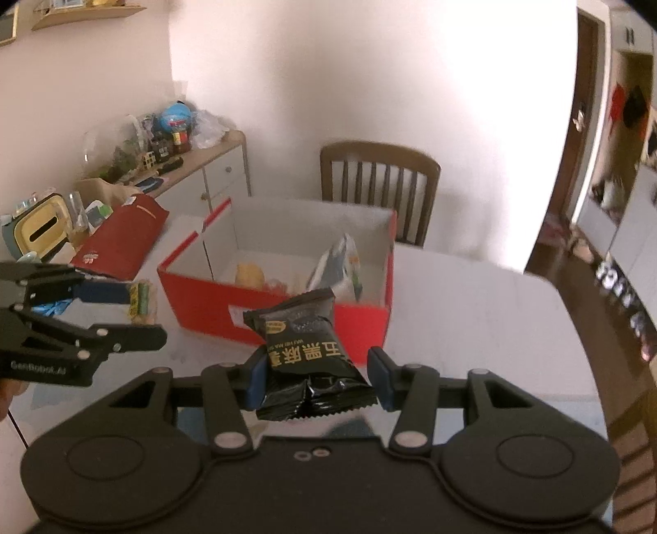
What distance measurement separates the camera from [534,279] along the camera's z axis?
47.6 centimetres

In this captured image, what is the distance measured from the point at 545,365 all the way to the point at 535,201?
0.947 meters

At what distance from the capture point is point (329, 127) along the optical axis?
3.442 feet

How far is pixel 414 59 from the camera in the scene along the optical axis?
31.62 inches

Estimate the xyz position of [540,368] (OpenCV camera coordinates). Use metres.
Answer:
(0.302, 0.120, 0.333)

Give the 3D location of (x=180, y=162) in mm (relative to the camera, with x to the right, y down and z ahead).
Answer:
(-473, -399, 888)

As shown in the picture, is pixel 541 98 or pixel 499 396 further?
pixel 541 98

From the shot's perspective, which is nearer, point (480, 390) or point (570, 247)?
point (480, 390)

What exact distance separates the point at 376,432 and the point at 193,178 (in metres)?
0.907

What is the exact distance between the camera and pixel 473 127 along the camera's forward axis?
0.893m

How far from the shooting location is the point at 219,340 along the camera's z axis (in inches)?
15.28

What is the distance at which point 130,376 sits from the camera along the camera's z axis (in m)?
0.336

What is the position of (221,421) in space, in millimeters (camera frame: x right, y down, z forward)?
(-23, 32, 63)

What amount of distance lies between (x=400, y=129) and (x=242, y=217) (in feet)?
2.547

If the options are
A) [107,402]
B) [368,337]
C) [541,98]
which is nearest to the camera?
[107,402]

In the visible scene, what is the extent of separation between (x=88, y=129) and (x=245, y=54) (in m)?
0.644

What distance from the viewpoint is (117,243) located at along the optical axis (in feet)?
1.686

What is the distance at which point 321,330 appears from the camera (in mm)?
137

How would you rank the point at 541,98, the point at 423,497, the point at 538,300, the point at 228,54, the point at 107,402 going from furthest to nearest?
the point at 228,54 > the point at 541,98 > the point at 538,300 > the point at 107,402 > the point at 423,497

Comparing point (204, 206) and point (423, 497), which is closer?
point (423, 497)

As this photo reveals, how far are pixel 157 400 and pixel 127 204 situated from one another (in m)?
0.675

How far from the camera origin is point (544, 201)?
0.964 m

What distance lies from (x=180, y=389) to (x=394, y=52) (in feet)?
3.692
